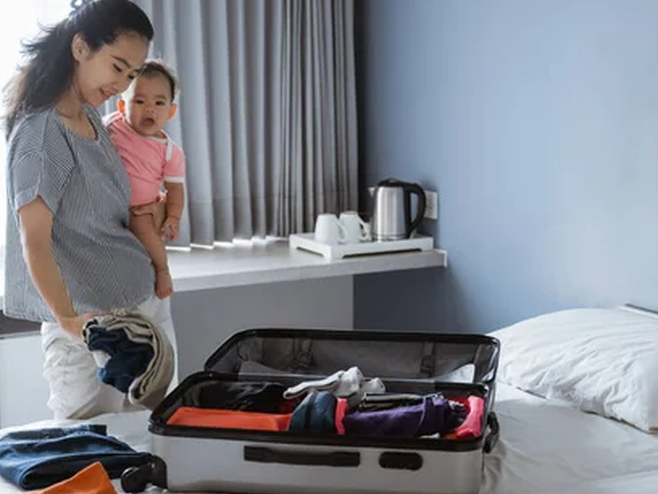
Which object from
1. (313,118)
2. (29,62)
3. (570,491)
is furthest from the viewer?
(313,118)

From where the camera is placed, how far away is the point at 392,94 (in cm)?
393

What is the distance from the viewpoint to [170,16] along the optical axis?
12.0 feet

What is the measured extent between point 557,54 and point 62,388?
1.63 m

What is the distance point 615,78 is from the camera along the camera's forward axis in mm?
3003

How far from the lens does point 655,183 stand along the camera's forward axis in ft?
9.52

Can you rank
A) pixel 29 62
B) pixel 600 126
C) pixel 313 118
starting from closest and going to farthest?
pixel 29 62
pixel 600 126
pixel 313 118

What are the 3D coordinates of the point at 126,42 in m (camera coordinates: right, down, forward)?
(-0.42, -0.42, 2.35)

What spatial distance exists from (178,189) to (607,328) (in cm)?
110

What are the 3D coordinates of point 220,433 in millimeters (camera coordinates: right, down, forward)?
(-188, 322, 1978)

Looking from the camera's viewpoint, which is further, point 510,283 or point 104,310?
point 510,283

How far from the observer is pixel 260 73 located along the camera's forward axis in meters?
3.86

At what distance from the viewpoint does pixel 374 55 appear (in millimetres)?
3995

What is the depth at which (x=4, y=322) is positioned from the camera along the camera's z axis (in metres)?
3.50

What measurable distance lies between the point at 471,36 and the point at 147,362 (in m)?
1.72

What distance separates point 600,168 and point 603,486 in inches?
49.5

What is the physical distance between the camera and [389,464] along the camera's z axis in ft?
6.33

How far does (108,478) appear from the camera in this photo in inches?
78.3

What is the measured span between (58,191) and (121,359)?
1.20ft

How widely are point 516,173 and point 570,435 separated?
1232 millimetres

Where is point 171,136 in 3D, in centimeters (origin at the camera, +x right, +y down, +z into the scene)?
(-51, -36, 371)

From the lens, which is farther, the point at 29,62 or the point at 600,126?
the point at 600,126
